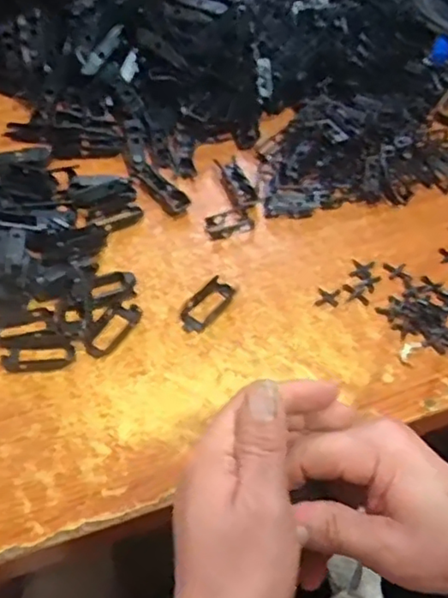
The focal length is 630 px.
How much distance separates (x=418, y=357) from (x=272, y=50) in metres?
0.36

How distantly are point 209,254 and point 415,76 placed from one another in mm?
316

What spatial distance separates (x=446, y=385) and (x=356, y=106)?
301 mm

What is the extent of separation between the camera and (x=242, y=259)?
1.648ft

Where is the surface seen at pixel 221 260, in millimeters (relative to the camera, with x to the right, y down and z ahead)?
(-2, -30, 499)

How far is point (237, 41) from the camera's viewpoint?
62.4cm

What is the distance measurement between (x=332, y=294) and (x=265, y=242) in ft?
0.25

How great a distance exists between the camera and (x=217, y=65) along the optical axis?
60.6 cm

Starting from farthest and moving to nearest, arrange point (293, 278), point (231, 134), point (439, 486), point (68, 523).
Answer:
point (231, 134), point (293, 278), point (68, 523), point (439, 486)

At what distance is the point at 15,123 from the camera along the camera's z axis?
0.60m

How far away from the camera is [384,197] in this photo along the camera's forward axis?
546mm

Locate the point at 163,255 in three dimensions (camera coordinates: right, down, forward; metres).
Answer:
(-0.049, -0.035, 0.499)

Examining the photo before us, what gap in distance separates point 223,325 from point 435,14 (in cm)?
47.1

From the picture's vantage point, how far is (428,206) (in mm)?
548

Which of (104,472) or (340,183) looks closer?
(104,472)

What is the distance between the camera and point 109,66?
612mm

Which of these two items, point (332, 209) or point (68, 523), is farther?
point (332, 209)

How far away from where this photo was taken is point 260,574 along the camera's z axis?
256 mm

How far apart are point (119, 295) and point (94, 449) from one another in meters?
0.12

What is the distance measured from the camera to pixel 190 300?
45.9 centimetres

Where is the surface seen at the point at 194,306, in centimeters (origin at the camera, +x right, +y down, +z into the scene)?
(-2.2, 0.5, 46.2)

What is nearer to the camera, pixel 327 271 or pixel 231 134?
pixel 327 271

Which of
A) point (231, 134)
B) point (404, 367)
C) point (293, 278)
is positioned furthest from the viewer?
point (231, 134)
